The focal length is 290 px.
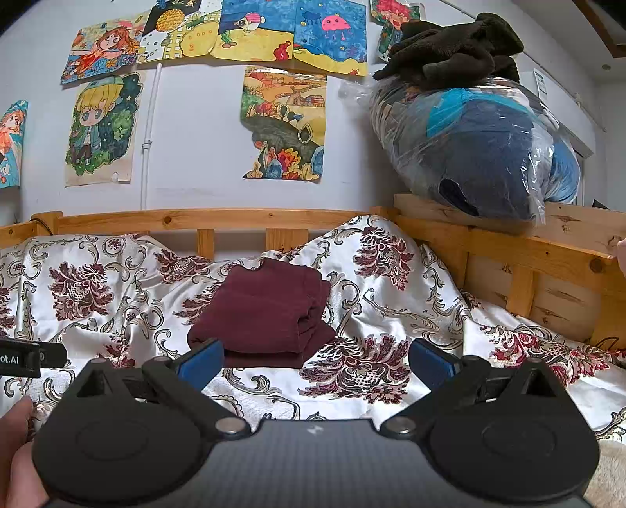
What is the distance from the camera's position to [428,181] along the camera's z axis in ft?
1.906

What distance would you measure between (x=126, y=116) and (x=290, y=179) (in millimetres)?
564

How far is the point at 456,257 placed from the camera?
0.600 metres

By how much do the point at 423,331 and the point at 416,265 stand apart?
259 millimetres

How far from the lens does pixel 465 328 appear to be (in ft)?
1.049

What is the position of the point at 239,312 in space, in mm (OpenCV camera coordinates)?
(-119, 61, 435)

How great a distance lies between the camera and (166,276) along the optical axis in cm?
64.6

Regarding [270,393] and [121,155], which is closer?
[270,393]

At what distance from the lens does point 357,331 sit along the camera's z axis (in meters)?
0.467

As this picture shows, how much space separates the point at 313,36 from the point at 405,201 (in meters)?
0.633

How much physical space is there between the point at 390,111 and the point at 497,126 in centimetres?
32.7

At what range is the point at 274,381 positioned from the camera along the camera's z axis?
372 millimetres

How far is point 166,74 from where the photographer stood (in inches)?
25.39

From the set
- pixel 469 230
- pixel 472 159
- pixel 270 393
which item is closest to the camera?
pixel 270 393

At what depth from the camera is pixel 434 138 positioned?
535 millimetres

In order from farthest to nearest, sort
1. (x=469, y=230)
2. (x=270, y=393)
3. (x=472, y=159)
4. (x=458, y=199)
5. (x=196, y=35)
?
(x=196, y=35) → (x=469, y=230) → (x=458, y=199) → (x=472, y=159) → (x=270, y=393)

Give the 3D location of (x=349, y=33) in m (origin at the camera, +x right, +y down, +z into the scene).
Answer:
(0.112, -0.825, 0.745)

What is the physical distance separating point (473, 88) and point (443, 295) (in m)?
0.483

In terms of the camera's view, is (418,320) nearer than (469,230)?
Yes

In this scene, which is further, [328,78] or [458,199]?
[328,78]

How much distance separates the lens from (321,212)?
2.652 feet

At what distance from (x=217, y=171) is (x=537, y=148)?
30.71 inches

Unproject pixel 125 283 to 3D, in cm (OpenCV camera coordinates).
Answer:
(-44.5, 2.6, 57.1)
